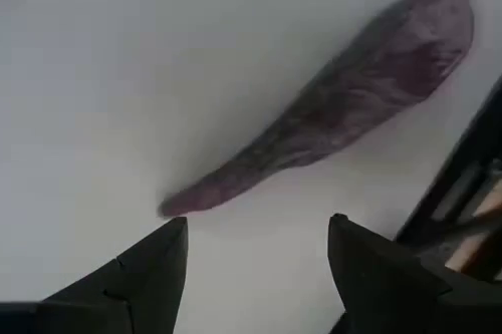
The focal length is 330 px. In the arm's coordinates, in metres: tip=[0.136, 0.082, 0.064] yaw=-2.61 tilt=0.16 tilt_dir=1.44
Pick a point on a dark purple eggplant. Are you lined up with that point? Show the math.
Dark purple eggplant: pixel (404, 54)
Where the gripper would land: (268, 154)
Gap right in the image: about 0.054 m
Gap up in the image: about 0.049 m
Image right, in the arm's axes = (cos(yaw), sin(yaw)) = (cos(-2.61), sin(-2.61)) = (-0.862, -0.507)
Image up, in the arm's axes = (-sin(yaw), cos(yaw)) = (0.507, -0.862)
Move = gap right * image right + gap up * image up = 0.054 * (-0.862, -0.507) + 0.049 * (0.507, -0.862) = (-0.022, -0.070) m
Target = tip + move = (0.136, 0.082) + (-0.022, -0.070) = (0.114, 0.012) m
Distance to move = sqrt((-0.022)^2 + (-0.070)^2) = 0.073 m
Lined up (within 0.02 m)? 0.073 >= 0.02, so no
